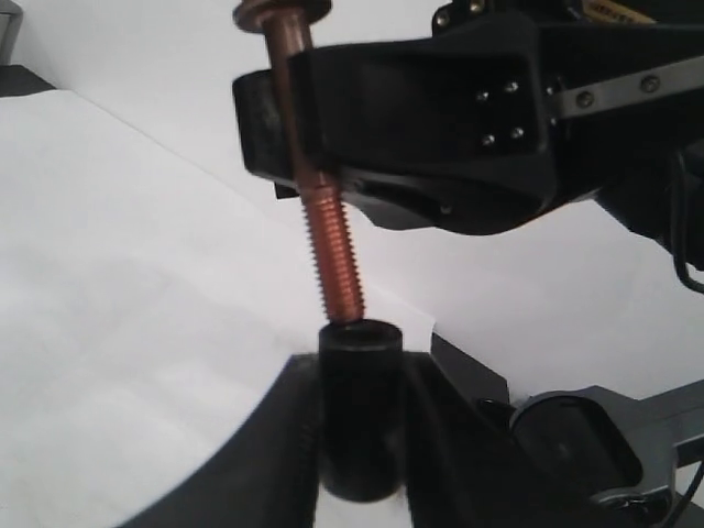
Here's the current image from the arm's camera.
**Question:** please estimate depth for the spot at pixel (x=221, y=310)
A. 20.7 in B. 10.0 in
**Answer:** A

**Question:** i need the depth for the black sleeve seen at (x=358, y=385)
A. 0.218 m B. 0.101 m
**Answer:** B

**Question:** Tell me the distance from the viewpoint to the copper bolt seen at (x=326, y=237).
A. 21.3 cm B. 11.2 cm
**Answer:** B

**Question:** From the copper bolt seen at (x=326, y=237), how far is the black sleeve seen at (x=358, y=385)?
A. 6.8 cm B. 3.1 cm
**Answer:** B

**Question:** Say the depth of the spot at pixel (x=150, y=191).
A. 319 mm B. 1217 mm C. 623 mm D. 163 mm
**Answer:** C

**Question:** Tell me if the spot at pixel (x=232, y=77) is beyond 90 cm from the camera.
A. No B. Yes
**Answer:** A

